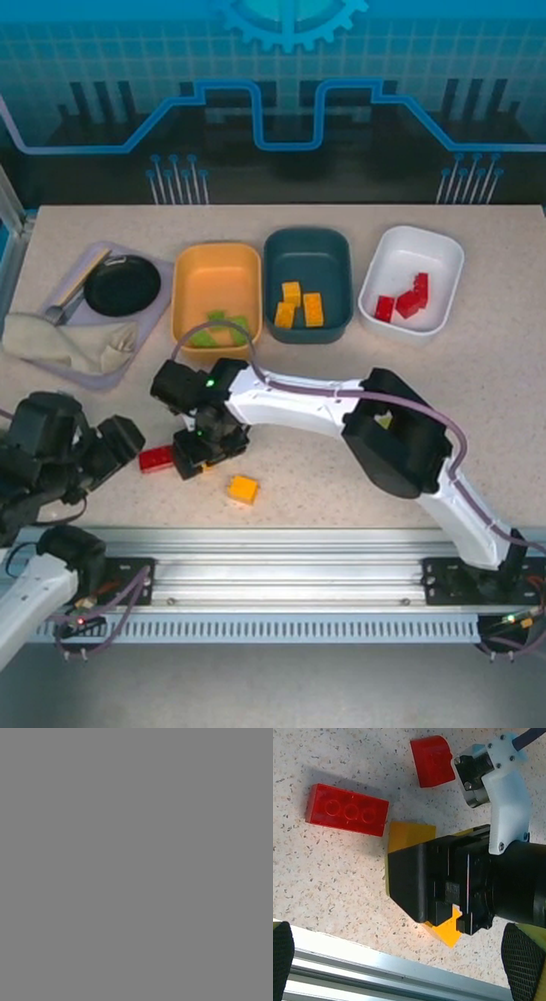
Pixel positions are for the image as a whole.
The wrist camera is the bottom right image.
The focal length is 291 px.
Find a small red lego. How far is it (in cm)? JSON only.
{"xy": [431, 760], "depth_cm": 27.5}
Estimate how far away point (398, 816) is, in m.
0.28
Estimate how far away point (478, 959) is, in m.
0.36
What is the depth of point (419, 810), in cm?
29.6
